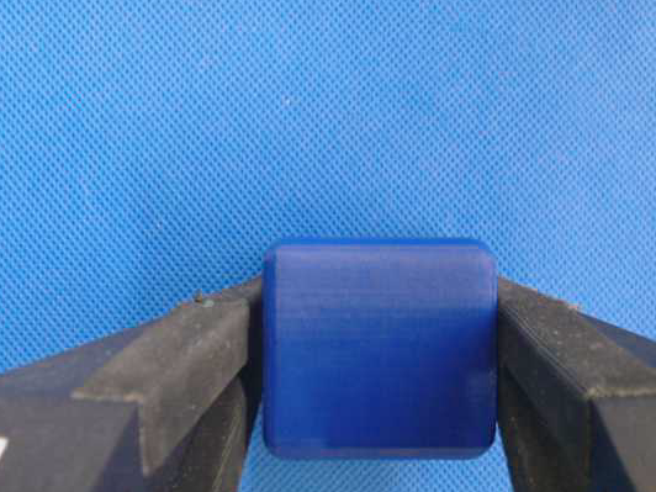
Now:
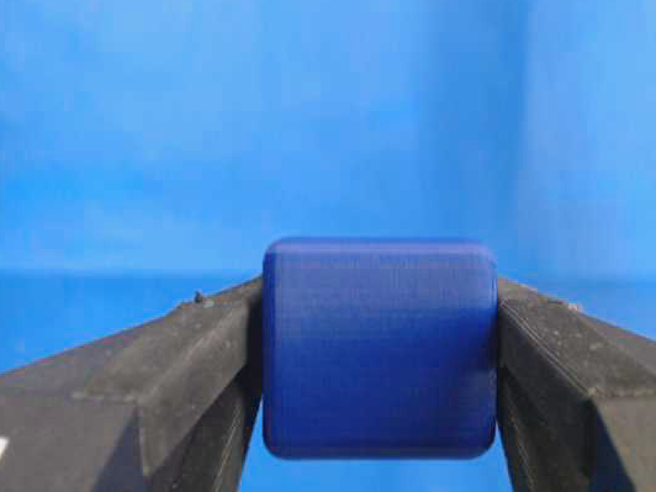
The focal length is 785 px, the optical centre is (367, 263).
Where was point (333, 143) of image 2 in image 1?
out of view
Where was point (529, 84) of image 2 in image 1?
out of view
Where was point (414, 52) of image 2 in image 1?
out of view
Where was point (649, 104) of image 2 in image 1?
out of view
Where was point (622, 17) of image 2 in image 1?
out of view
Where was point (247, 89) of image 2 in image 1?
out of view
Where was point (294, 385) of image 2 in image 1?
moved
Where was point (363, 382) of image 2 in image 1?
moved
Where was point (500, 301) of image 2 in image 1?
on the gripper
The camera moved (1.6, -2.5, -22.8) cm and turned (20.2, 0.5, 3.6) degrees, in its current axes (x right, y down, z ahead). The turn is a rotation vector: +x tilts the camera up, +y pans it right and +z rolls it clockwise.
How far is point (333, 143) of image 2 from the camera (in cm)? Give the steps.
In image 1: out of view, so can't triangulate
Depth by eye ≈ 43.3 cm
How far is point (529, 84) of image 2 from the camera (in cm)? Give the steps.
In image 1: out of view, so can't triangulate
Depth by eye ≈ 45.1 cm
